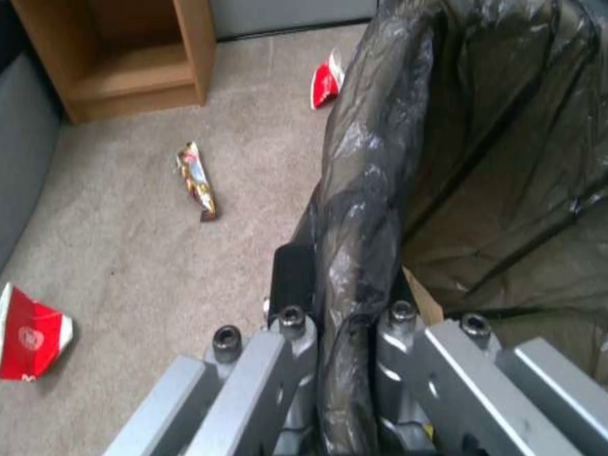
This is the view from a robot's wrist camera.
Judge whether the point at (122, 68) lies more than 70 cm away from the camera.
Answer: Yep.
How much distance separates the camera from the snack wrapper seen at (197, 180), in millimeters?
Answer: 763 mm.
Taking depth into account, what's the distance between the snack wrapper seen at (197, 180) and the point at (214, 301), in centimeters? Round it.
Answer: 24 cm.
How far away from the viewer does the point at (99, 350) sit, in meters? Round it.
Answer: 0.59 m.
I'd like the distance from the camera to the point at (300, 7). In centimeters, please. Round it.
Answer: 113 cm.
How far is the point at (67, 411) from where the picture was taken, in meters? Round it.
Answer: 0.54 m.
